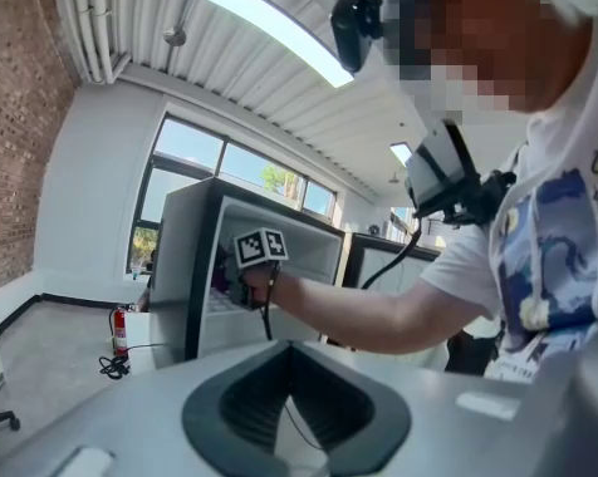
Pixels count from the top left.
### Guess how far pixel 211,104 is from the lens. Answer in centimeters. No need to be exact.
Estimated at 195 cm.

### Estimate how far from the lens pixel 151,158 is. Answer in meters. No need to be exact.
Roughly 1.88 m.

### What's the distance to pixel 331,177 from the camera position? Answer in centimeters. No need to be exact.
355 cm or so.

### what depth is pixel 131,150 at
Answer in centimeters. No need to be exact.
Depth: 158 cm.

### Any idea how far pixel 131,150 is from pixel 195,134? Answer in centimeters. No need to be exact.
Roughly 89 cm in a straight line.

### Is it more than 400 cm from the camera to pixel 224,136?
no

